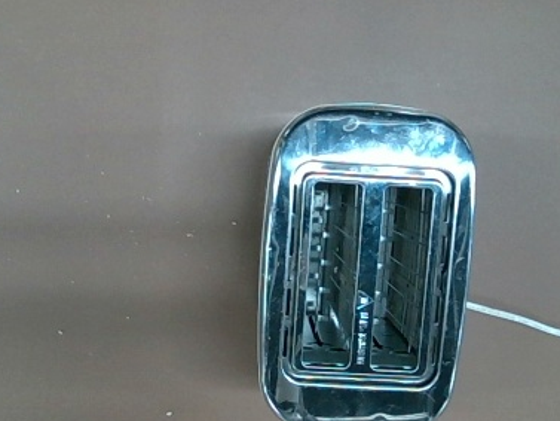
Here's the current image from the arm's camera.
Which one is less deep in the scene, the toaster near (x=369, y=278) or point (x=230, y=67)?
The nearer one is the toaster near (x=369, y=278).
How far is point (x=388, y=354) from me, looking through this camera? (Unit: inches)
Around 17.9 in.
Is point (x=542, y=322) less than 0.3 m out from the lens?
no
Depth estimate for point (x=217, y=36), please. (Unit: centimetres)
58.2 cm or so.
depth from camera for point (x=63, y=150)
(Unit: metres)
Somewhere near 0.586 m.
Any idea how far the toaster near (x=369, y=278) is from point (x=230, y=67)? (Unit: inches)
About 10.9 in apart.
